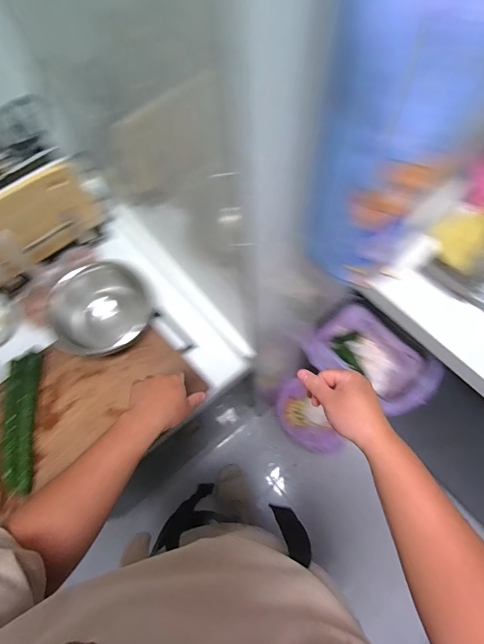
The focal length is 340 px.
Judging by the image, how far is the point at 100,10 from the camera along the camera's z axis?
565 mm

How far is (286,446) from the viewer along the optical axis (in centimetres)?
135.2

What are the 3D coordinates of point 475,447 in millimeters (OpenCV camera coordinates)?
(1020, 554, 1482)

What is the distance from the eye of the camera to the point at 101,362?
2.213 feet

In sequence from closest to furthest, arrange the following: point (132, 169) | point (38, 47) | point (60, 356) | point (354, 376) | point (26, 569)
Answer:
point (26, 569)
point (354, 376)
point (38, 47)
point (60, 356)
point (132, 169)

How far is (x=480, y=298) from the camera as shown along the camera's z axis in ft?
2.919

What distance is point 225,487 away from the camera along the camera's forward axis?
1274 millimetres

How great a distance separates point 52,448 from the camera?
59.8 cm

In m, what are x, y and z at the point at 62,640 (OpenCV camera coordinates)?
(-0.110, 0.196, 0.201)

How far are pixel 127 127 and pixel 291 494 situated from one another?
4.230 ft

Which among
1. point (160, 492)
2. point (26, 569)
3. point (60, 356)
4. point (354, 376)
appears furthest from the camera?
point (160, 492)

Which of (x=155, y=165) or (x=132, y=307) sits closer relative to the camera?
(x=132, y=307)

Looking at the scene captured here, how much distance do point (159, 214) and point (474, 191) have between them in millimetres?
696

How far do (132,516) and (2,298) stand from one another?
863 millimetres

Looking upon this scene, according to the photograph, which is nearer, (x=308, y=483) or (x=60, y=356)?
(x=60, y=356)

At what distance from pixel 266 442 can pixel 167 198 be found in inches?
38.84

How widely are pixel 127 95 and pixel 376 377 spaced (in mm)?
830

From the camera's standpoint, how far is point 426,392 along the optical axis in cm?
77.5

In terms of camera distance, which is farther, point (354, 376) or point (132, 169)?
point (132, 169)

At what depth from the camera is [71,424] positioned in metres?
0.618

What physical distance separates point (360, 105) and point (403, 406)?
74.7 cm

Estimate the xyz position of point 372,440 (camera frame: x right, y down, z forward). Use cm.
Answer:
(14.3, 13.0, 37.1)

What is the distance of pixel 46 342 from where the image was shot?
2.200ft
